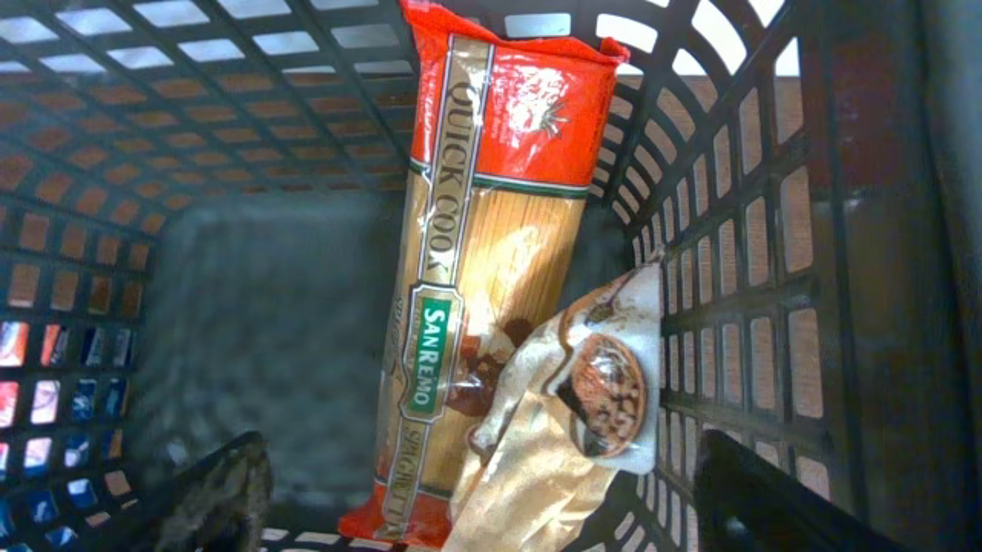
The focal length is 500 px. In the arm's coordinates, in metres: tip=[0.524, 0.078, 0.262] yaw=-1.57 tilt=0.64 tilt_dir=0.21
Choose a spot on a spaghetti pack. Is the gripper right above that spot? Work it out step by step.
Spaghetti pack: pixel (477, 262)
Spot straight below the gripper: (529, 411)
Gap right in the picture ≈ -0.020 m
Gap up in the picture ≈ 0.062 m
Picture right, in the arm's axes = (cos(yaw), sin(yaw)) = (cos(-1.57), sin(-1.57)) = (0.001, -1.000)
Picture up, in the arm's axes = (-sin(yaw), cos(yaw)) = (1.000, 0.001)
Move = gap right × picture right + gap up × picture up = -0.020 × (0.001, -1.000) + 0.062 × (1.000, 0.001) = (0.062, 0.020) m
New position = tip + move = (0.524, 0.078) + (0.062, 0.020) = (0.586, 0.098) m
Distance to move = √(0.062² + 0.020²) = 0.065 m
Lined up (within 0.02 m)? 0.065 ≥ 0.02, so no
